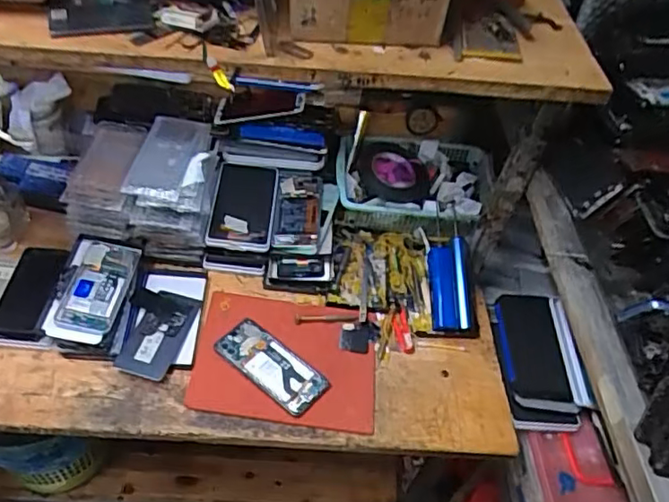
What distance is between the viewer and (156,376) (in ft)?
2.566

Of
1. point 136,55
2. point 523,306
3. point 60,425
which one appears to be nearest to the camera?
point 136,55

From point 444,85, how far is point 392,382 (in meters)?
0.404

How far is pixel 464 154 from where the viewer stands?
41.70 inches

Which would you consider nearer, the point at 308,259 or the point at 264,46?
the point at 264,46

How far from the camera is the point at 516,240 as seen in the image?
113.1cm

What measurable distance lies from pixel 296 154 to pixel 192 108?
19.1cm

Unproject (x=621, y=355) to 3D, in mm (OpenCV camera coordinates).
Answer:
(285, 105, 617)

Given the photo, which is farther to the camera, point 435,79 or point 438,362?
point 438,362

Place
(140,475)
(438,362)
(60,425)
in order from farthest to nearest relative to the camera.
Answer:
(140,475), (438,362), (60,425)

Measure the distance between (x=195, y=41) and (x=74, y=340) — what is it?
416 mm

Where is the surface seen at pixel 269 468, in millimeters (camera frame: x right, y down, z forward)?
(-143, 477, 1274)

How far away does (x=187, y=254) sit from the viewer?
0.910m

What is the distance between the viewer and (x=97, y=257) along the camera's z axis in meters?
0.851

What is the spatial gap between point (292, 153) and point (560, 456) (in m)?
0.612

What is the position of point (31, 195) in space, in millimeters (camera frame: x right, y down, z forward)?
(-487, -89, 921)

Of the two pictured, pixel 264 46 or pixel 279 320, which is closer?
pixel 264 46

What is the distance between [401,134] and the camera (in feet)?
3.447

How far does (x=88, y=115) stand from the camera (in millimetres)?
985

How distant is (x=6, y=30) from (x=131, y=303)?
0.401 meters

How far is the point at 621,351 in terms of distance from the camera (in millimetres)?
619

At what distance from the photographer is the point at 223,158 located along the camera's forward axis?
101.1cm

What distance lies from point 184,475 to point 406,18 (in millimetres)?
1031
